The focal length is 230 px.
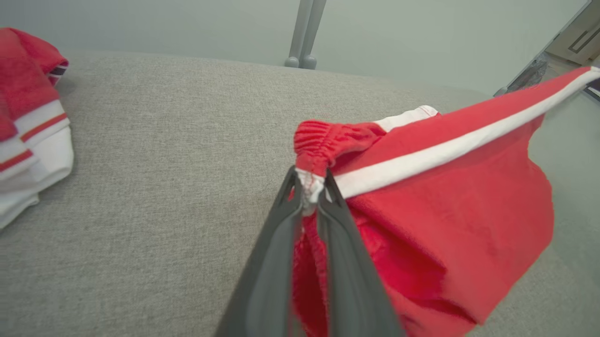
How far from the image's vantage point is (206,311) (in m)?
0.111

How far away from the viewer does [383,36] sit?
0.620 m

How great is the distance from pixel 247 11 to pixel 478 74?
33.95 inches

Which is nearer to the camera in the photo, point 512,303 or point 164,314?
point 164,314

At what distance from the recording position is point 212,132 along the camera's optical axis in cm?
18.4

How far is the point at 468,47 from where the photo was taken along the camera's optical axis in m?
0.725

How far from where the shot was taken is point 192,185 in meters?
0.151

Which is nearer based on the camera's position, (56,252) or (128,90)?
(56,252)

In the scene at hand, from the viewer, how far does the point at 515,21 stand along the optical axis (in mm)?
684

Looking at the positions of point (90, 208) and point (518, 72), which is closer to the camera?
point (90, 208)

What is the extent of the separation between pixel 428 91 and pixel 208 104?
1.149ft

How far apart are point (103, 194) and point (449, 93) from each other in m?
0.497

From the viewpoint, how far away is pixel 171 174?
5.97 inches

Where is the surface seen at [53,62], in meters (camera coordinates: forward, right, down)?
(0.154, -0.178, -0.072)

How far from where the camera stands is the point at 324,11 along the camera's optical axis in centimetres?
53.6

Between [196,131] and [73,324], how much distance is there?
0.132 metres

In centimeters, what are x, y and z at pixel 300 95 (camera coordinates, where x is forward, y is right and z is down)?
(25.8, 0.2, -7.5)
